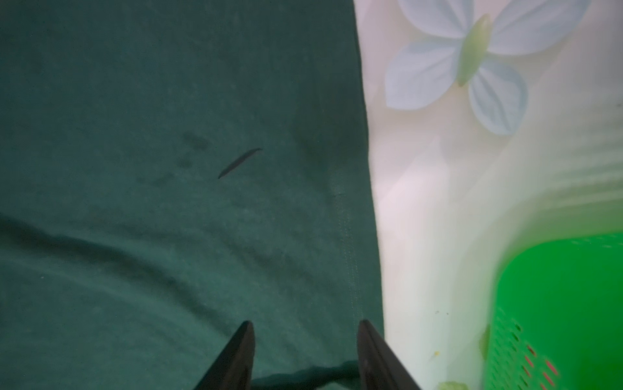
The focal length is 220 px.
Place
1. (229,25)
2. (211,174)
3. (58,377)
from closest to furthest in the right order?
(229,25)
(211,174)
(58,377)

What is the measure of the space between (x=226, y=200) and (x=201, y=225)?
2.6 centimetres

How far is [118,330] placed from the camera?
179 mm

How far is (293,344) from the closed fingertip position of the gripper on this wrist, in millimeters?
105

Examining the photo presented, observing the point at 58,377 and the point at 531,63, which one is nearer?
the point at 531,63

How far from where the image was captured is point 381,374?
0.216 ft

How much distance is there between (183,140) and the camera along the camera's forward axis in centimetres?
13.7

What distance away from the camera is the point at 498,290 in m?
0.156

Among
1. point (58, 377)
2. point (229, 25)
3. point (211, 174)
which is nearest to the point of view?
point (229, 25)

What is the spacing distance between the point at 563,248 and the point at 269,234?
192 millimetres

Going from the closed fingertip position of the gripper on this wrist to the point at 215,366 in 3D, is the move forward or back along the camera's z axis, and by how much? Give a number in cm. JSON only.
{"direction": "back", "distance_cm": 2.7}

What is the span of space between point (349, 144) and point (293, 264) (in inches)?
3.45

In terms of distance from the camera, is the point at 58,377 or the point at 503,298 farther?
the point at 58,377

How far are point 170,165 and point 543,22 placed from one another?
232 millimetres

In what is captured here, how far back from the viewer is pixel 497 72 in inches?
5.02

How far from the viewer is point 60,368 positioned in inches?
7.65

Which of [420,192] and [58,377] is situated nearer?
[420,192]

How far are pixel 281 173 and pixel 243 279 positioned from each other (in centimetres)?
8.0

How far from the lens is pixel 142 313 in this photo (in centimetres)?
17.3

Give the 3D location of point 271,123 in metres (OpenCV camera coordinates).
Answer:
(-0.022, -0.046, 0.135)

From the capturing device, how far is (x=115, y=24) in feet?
0.393

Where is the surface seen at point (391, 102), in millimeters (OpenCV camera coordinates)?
(52, -57, 133)

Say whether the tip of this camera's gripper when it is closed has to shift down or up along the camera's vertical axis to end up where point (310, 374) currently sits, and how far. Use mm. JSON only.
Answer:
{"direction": "down", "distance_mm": 88}

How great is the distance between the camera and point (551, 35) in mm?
123

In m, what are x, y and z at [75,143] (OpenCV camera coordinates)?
(-0.145, -0.035, 0.137)

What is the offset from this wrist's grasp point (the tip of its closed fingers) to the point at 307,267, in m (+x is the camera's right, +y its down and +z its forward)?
(0.001, -0.007, 0.066)
